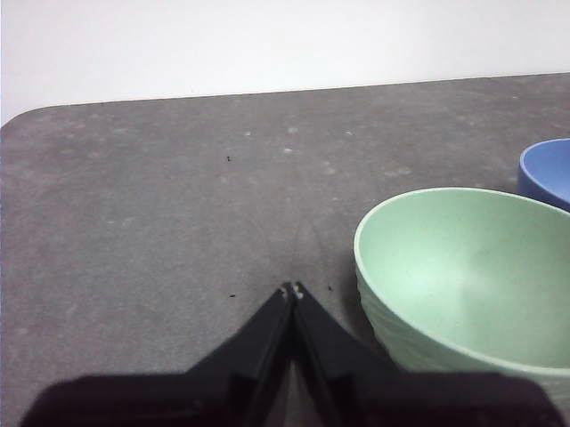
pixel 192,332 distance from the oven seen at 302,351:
can't see any oven
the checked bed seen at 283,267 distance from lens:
checked bed not visible
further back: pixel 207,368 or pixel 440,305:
pixel 440,305
